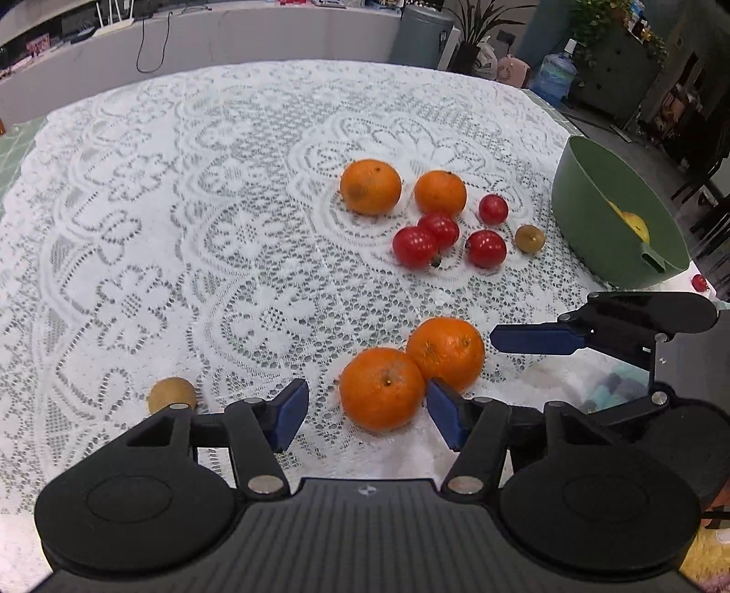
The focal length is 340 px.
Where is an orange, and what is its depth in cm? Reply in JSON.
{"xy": [381, 383], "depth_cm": 16.1}
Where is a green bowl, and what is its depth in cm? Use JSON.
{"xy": [629, 268], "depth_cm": 24.9}
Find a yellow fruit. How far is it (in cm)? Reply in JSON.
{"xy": [639, 223], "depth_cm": 28.8}
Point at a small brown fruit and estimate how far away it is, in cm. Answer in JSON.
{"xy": [528, 237], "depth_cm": 27.4}
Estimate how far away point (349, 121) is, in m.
0.343
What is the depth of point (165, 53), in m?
1.001
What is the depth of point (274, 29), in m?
1.140
